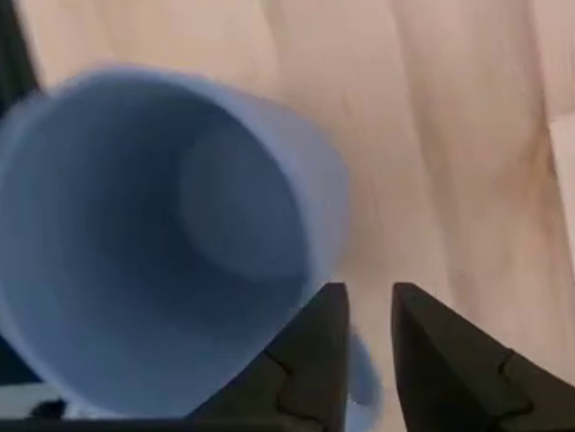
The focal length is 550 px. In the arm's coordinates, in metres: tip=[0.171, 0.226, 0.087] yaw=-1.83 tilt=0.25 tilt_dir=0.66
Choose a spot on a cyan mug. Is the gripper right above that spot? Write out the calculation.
Cyan mug: at (158, 209)
Spot straight below the gripper: (407, 202)
Error right in the picture: about -0.094 m
Error up in the picture: about -0.003 m
Picture right, in the arm's axes = (cos(yaw), sin(yaw)) = (cos(-1.83), sin(-1.83)) = (-0.256, -0.967)
Picture up, in the arm's axes = (-sin(yaw), cos(yaw)) = (0.967, -0.256)
Move = error right * picture right + error up * picture up = -0.094 * (-0.256, -0.967) + (-0.003) * (0.967, -0.256) = (0.021, 0.092) m
Target = tip + move = (0.171, 0.226) + (0.021, 0.092) = (0.192, 0.318) m
Distance to move = sqrt(0.021^2 + 0.092^2) = 0.094 m
Lined up (within 0.02 m)? 0.094 >= 0.02, so no
